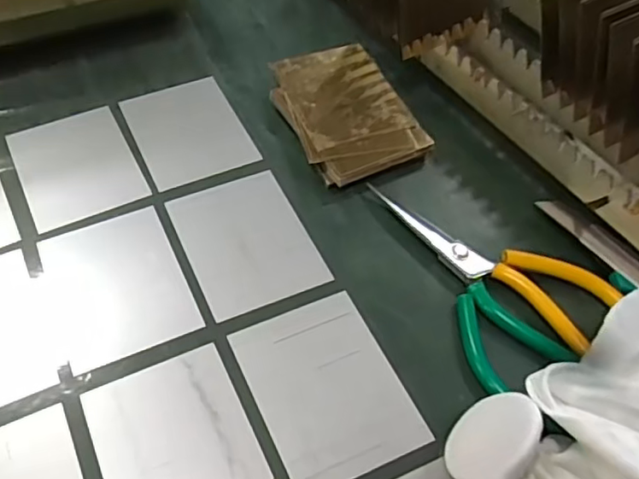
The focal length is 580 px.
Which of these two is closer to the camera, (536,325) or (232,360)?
(232,360)

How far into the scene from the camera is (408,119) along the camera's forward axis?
1.428 feet

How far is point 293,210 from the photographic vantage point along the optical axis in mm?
394

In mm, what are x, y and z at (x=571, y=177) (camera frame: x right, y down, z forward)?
(162, -41, 401)

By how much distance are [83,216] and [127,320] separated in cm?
8.7

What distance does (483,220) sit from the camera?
16.34 inches

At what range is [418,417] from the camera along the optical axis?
323mm

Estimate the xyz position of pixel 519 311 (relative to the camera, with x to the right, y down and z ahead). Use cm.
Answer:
(12.0, 4.4, 36.8)

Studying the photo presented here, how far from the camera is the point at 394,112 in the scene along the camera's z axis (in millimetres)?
440

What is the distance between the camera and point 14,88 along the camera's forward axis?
43.8 cm

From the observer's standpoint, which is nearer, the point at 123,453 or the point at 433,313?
the point at 123,453

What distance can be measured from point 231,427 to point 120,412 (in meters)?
0.061

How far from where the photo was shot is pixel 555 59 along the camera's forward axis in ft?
1.347

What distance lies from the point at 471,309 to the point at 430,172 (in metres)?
0.110

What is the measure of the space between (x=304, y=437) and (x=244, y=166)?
197mm

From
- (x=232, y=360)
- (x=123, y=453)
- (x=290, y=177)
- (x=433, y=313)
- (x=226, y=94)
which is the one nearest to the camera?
(x=123, y=453)

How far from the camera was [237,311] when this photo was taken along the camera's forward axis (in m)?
0.345

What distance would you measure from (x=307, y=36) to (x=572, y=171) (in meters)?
0.246

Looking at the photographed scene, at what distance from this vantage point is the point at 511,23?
52.1cm

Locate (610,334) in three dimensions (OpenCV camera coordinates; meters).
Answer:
(0.159, 0.053, 0.341)

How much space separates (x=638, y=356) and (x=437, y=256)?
0.392ft

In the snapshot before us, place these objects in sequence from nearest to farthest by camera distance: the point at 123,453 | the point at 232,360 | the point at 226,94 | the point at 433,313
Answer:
the point at 123,453
the point at 232,360
the point at 433,313
the point at 226,94

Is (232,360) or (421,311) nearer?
(232,360)
